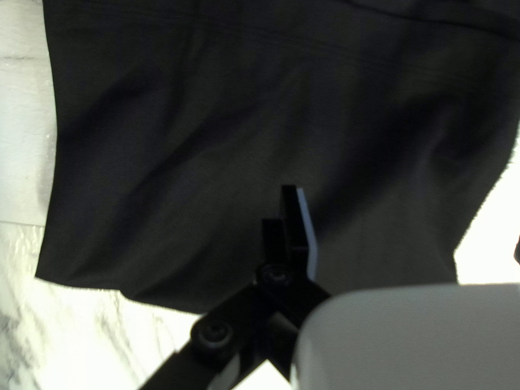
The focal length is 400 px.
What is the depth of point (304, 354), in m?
0.075
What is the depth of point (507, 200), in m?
0.222
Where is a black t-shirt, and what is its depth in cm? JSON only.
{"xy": [352, 99], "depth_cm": 20.3}
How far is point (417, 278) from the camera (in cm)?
23.0
